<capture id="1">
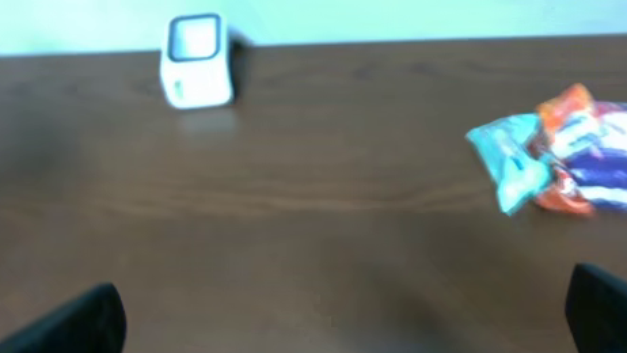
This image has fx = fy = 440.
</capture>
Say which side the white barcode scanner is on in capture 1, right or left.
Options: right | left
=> left
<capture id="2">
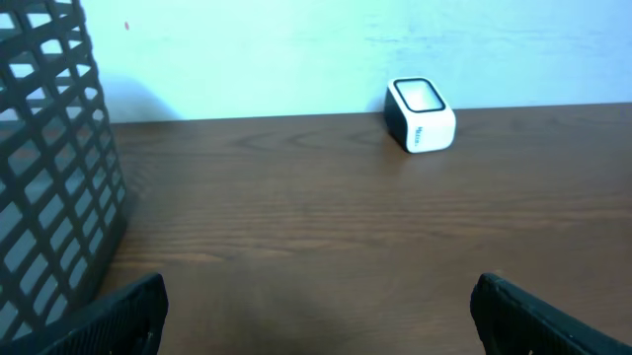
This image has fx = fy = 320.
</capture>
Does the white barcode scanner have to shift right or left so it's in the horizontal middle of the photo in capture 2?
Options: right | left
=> left
